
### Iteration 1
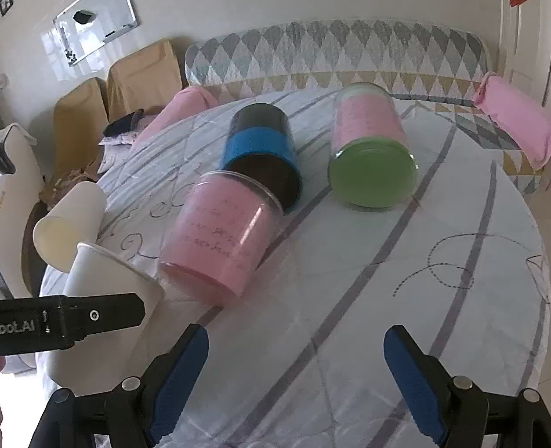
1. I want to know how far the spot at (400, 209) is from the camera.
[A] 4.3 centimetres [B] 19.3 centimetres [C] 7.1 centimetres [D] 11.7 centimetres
[B] 19.3 centimetres

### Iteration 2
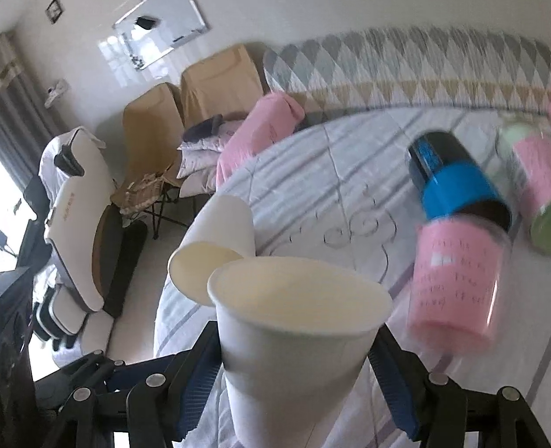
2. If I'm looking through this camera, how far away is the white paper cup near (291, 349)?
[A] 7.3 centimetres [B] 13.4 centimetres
[A] 7.3 centimetres
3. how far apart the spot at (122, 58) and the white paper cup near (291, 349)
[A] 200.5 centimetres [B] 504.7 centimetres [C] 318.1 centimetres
[A] 200.5 centimetres

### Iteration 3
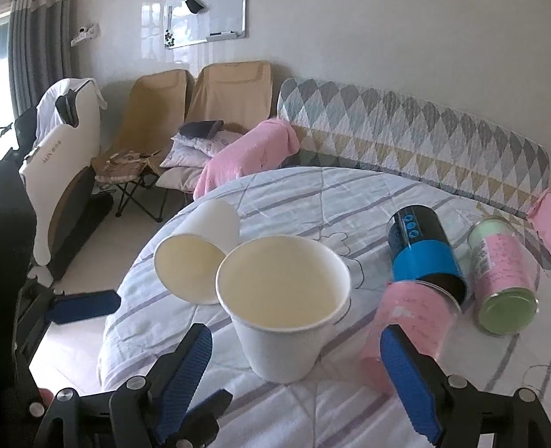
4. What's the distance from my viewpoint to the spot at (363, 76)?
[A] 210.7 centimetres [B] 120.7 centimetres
[B] 120.7 centimetres
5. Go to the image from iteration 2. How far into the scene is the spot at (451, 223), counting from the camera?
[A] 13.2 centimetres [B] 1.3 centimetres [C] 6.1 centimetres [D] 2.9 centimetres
[A] 13.2 centimetres
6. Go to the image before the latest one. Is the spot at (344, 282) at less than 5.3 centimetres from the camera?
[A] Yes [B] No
[B] No
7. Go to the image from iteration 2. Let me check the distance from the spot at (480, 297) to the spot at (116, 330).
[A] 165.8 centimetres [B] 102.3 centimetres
[A] 165.8 centimetres
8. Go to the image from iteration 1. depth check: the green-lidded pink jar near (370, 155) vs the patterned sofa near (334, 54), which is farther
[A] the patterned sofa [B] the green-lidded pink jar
[A] the patterned sofa
